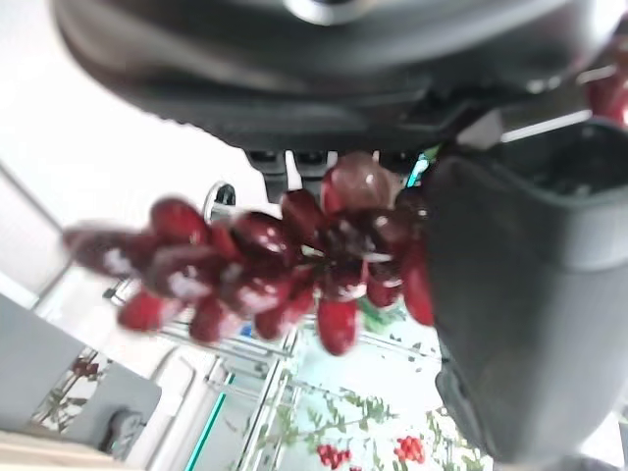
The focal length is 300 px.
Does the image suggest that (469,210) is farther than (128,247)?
No

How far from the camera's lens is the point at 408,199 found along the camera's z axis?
0.098 meters

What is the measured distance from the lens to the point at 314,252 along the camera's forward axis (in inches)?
3.74

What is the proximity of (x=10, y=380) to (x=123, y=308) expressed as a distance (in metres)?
0.475

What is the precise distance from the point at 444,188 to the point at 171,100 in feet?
0.194

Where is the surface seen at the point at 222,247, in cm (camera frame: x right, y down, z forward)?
(-3.1, 0.1, 8.6)

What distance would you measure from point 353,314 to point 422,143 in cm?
7.5

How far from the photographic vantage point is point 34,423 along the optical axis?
17.21 inches

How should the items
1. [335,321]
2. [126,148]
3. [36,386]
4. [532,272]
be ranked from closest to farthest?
[532,272] → [335,321] → [36,386] → [126,148]

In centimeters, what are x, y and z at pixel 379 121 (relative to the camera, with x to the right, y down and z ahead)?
(1.0, -2.6, 6.1)

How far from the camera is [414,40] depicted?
4.4 cm

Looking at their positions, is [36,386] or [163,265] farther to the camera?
[36,386]

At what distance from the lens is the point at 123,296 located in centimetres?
105.9

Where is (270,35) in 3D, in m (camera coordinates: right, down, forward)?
(-0.009, -0.031, 0.045)

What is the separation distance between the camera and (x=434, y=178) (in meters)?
0.070

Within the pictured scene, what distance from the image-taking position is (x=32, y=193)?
71.3 cm

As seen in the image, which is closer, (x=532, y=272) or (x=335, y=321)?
(x=532, y=272)

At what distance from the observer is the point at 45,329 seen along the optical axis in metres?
0.420

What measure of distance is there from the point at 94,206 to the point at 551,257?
44.41 inches

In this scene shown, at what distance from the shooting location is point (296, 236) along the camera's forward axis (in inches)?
3.71

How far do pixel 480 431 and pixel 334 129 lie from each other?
0.302 ft

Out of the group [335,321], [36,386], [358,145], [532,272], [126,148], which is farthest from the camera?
[126,148]

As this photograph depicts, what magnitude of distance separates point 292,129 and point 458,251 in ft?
0.154
